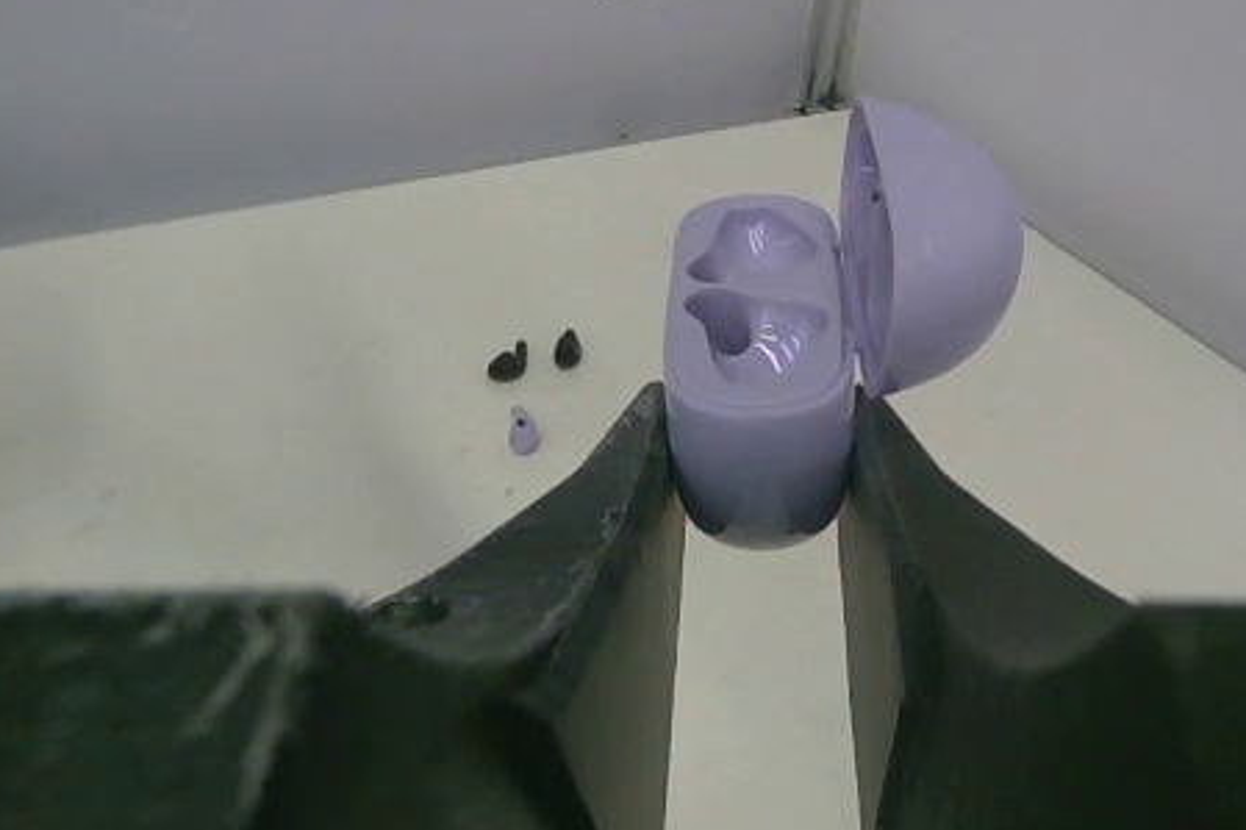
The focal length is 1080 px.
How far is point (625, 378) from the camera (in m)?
0.565
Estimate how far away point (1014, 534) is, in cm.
9.5
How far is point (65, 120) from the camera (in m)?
0.647
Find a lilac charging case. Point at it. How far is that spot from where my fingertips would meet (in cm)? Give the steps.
Where the fingertips would meet: at (765, 410), depth ~ 14.9 cm
Lilac charging case: at (786, 303), depth ~ 12.2 cm
Forward = object depth - fingertip depth = 12.2 - 14.9 = -2.7 cm
Right of the fingertips ~ 0.3 cm
Down from the fingertips ~ -1.5 cm
Distance = sqrt(forward**2 + right**2 + down**2) = sqrt((-2.7)**2 + 0.3**2 + (-1.5)**2) = 3.1 cm
